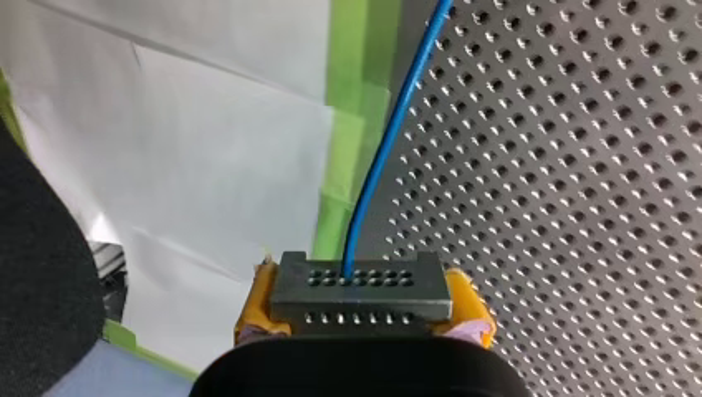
Estimate the real-world distance between the green tape seen at (356, 81) and the surface at (442, 118). In inches, please. No need to be exact. Use a full sentence.

The vector from the green tape seen at (356, 81) to the surface at (442, 118) has a length of 3 inches.

Estimate how far from the lens the surface at (386, 45) is. In inches, please. No need to be exact. Use a full sentence.

The camera sees the surface at (386, 45) at a depth of 14 inches.

How far is the table seen at (578, 166) from where the picture was taken in inches? No need to be exact. Use a full sentence.

The table seen at (578, 166) lies at roughly 13 inches from the camera.

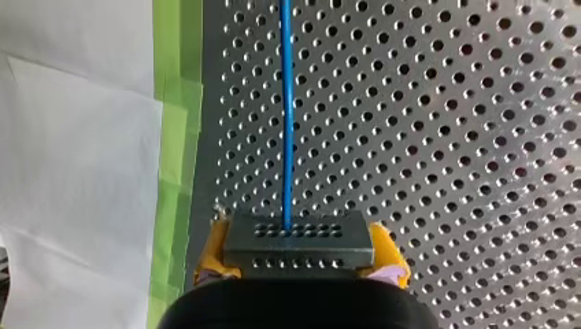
Estimate the real-world distance between the surface at (498, 81) and the surface at (561, 104). In inches, please. No need to be exact. Use a full sentence.

The vector from the surface at (498, 81) to the surface at (561, 104) has a length of 2 inches.

Estimate how far from the lens the surface at (561, 104) is. In inches, please. No need to be exact. Use a full sentence.

The camera sees the surface at (561, 104) at a depth of 11 inches.

How far is the surface at (413, 104) from where the picture was taken in inches? No need to be exact. Use a full sentence.

The surface at (413, 104) lies at roughly 13 inches from the camera.

